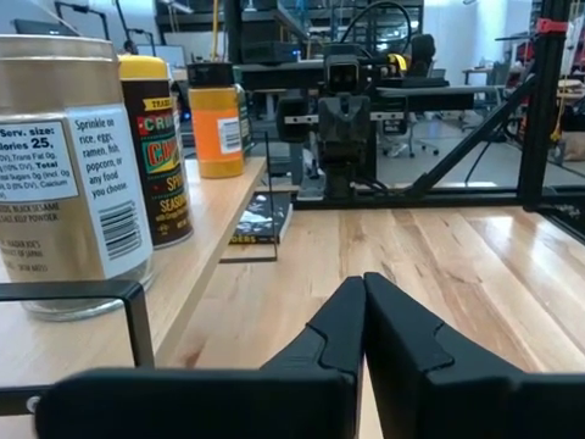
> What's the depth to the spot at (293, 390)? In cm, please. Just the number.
3.5
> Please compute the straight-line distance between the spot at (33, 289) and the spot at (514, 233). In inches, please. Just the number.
26.1
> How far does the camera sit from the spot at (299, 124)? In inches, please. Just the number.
24.4
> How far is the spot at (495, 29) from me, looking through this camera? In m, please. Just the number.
4.410
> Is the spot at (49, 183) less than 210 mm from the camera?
Yes
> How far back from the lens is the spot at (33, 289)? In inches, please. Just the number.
5.6
